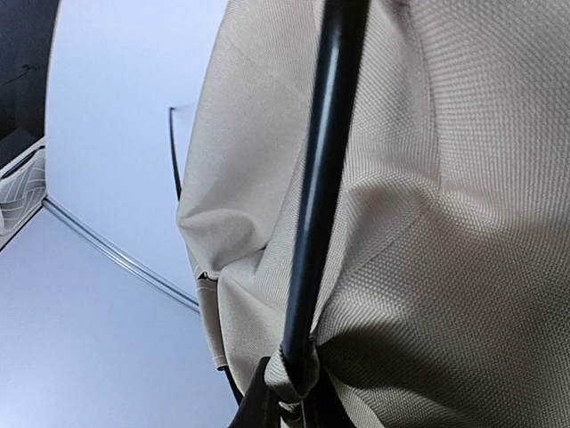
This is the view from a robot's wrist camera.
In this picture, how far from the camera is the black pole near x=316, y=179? 5 centimetres
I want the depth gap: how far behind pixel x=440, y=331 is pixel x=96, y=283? 63 centimetres
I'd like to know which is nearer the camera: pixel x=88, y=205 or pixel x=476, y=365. pixel x=476, y=365
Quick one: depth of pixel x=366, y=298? 8 centimetres
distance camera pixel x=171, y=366 70 centimetres
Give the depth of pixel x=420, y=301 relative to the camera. 7 centimetres
